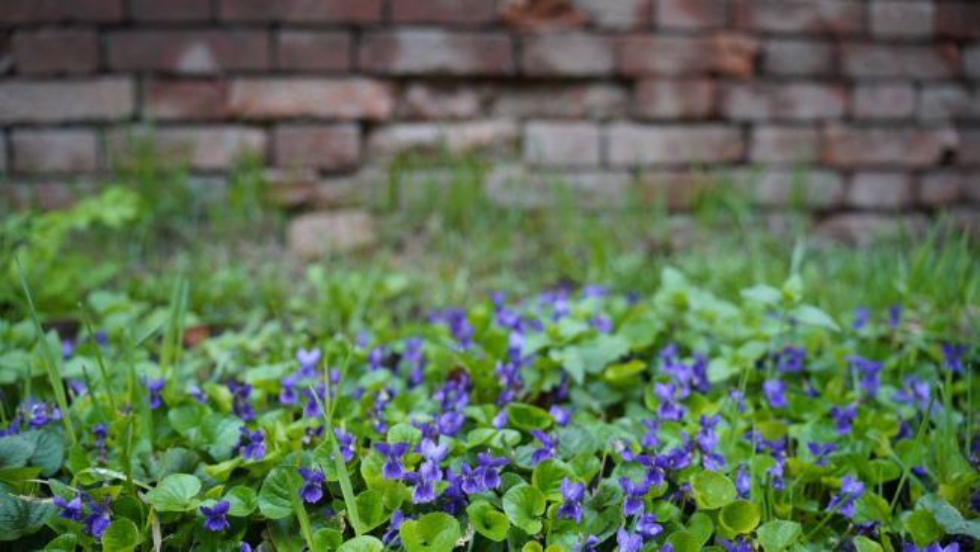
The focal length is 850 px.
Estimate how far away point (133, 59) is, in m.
1.167
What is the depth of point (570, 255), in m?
1.180
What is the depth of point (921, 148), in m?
1.329
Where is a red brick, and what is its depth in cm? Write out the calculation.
Position in the image: (311, 98)
Endpoints: (229, 97), (394, 100)
Span in pixels = √((394 - 229)² + (100 - 97)²) = 165 px
Real span ≈ 23.1 cm
Distance = focal length × real span / span in pixels = 850 × 23.1 / 165 = 119.0 cm
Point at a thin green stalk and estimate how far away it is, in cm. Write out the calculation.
Position in the image: (49, 361)
Endpoints: (15, 255), (76, 444)
Span in pixels = √((76 - 15)² + (444 - 255)²) = 199 px
Real span ≈ 14.6 cm
Distance = focal length × real span / span in pixels = 850 × 14.6 / 199 = 62.4 cm
